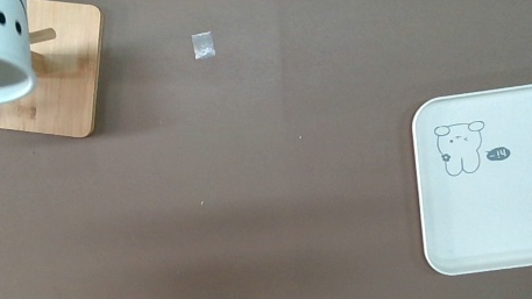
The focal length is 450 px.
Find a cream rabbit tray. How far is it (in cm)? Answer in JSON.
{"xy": [501, 155], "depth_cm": 53.8}
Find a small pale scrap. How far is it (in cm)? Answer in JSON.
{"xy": [204, 45], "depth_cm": 53.9}
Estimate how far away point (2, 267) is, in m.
0.577
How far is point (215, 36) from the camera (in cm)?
53.7
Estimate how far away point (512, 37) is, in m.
0.525
